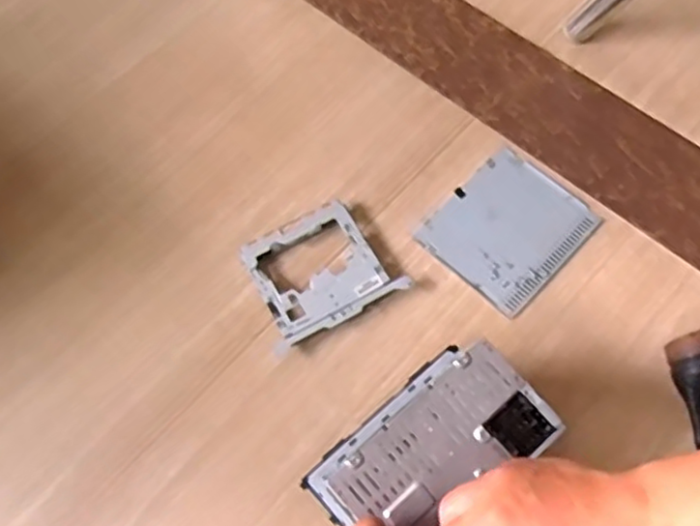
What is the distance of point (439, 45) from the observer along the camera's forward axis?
3.156 feet

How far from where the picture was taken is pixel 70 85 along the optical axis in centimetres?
96.5

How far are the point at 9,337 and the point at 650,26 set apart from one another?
95.8cm

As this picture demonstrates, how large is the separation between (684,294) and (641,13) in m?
0.429

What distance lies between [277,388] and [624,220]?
0.470 meters

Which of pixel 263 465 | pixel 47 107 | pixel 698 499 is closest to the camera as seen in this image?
pixel 698 499

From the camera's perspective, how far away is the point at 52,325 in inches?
32.81

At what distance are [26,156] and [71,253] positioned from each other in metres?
0.169

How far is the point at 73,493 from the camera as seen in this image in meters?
0.718

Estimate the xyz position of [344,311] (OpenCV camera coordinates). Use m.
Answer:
(-0.006, 0.056, 0.769)

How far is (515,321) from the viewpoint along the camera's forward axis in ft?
2.572

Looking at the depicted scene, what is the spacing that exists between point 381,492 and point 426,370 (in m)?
0.206

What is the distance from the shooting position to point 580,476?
0.370 metres

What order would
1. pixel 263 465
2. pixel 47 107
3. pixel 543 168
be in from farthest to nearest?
pixel 47 107 → pixel 543 168 → pixel 263 465

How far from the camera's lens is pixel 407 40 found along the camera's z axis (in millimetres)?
970

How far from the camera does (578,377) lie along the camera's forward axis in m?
0.752

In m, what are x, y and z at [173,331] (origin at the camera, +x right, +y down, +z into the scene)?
(-0.214, 0.083, 0.815)

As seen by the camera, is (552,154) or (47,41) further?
(47,41)

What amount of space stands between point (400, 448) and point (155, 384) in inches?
14.31

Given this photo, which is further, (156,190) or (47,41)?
(47,41)

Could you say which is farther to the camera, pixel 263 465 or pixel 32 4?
pixel 32 4

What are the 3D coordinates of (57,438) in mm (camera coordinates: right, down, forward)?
(-325, 195, 746)

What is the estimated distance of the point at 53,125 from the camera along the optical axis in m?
0.945
